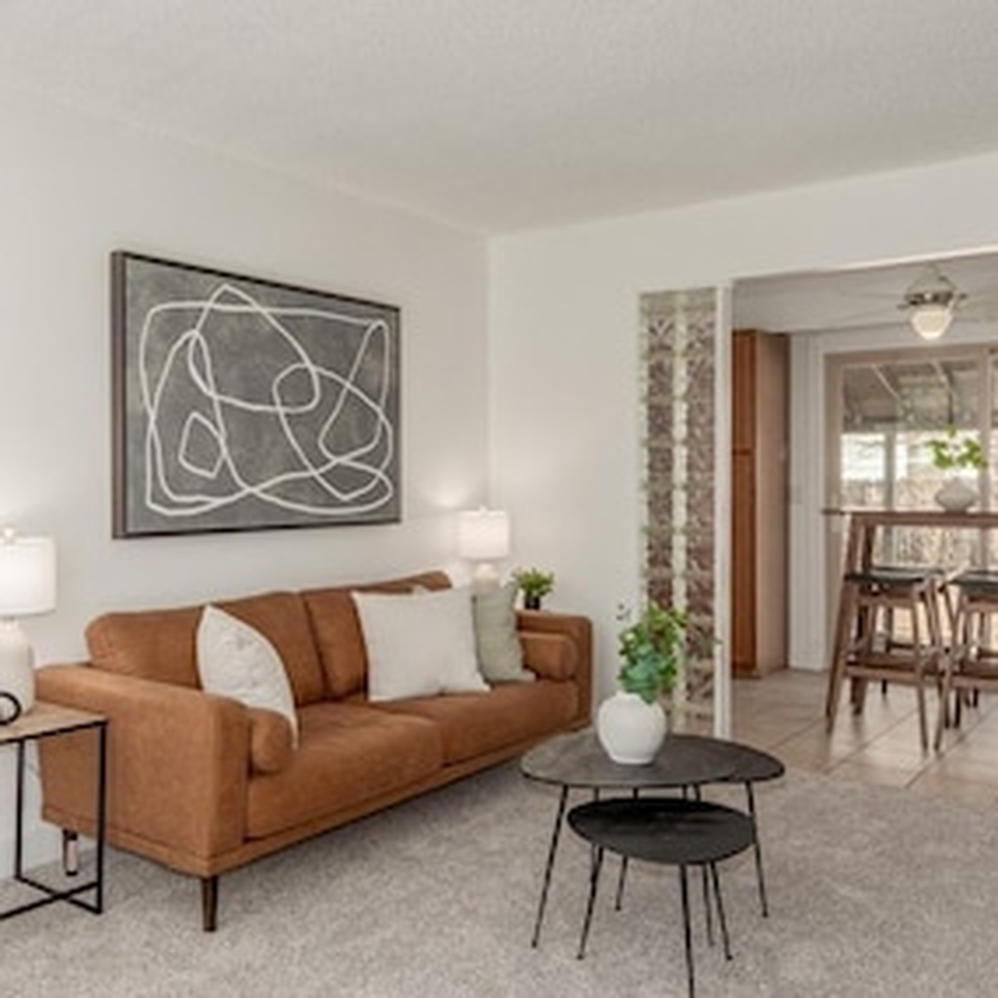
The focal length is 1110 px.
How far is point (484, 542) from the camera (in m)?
5.316
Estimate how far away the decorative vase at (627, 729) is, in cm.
315.0
